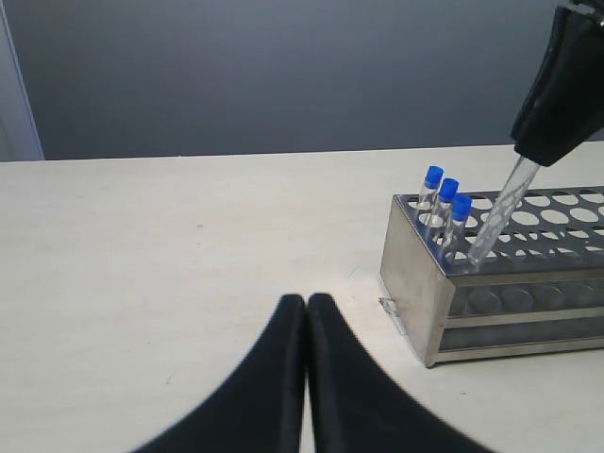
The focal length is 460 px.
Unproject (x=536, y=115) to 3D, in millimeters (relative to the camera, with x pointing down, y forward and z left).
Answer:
(-47, 246, -124)

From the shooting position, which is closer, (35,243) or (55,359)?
(55,359)

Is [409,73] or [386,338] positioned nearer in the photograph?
[386,338]

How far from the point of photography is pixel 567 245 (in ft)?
1.20

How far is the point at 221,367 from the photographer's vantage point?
0.35 metres

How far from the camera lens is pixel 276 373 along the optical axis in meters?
0.08

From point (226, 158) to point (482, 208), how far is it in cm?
39.1

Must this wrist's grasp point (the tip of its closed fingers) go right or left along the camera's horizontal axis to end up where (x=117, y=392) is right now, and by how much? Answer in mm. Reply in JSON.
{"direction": "left", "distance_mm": 131}

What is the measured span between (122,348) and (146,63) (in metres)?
0.66

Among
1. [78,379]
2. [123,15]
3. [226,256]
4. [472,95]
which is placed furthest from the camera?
[472,95]

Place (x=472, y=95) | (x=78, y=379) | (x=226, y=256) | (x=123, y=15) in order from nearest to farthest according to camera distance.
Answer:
(x=78, y=379) → (x=226, y=256) → (x=123, y=15) → (x=472, y=95)

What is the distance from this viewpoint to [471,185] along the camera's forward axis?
636 millimetres

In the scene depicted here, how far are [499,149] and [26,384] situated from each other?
69.7 centimetres

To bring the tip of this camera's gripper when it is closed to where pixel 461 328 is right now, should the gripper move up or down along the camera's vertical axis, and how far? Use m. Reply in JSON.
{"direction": "down", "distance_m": 0.060}

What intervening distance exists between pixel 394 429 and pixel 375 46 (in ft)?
3.03

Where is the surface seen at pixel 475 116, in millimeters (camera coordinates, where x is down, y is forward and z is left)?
(-196, 1029, -385)

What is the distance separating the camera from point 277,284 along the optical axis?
442 millimetres

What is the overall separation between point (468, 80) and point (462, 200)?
0.72m

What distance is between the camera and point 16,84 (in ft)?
2.80

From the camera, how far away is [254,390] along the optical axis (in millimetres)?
74

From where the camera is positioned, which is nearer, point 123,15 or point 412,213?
point 412,213

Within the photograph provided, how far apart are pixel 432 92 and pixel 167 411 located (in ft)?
2.79

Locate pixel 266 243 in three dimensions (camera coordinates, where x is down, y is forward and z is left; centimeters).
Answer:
(4.2, 50.2, 3.6)

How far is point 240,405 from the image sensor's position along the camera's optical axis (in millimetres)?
69

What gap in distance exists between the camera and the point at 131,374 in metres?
0.35

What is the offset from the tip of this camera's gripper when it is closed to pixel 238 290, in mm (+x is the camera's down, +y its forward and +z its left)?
(47, 314, 59)

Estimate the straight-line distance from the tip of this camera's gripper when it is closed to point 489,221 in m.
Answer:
0.24
